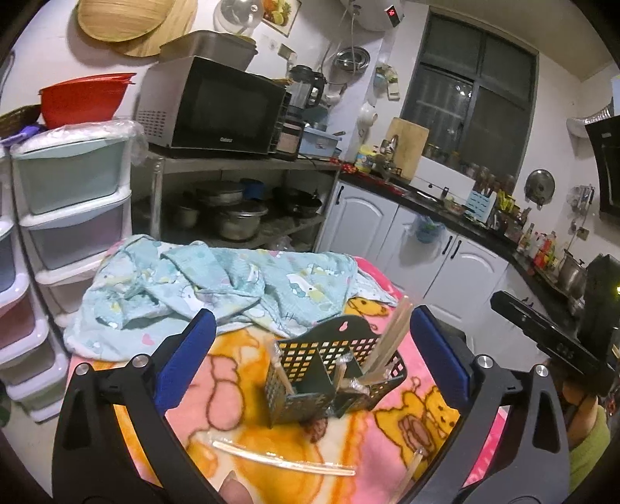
From the camera, how far is point [347, 221]?
A. 5.1 feet B. 2.4 feet
Answer: A
Give me the range from the camera to point [429, 360].
A. 0.3 feet B. 0.1 feet
Answer: A
Report the depth value at point [220, 241].
A. 2.1 feet B. 5.9 feet C. 4.2 feet D. 3.0 feet
Answer: D
Give the depth of point [450, 125] relative to the camera.
A. 5.3 feet B. 3.4 feet
Answer: A
Is point [409, 224] set back farther from the camera than point [347, 420]?
A. Yes B. No
Answer: A
Checking: how far is point [379, 251] from my camera right now?
A. 2.2 feet B. 3.3 feet C. 4.9 feet
Answer: C
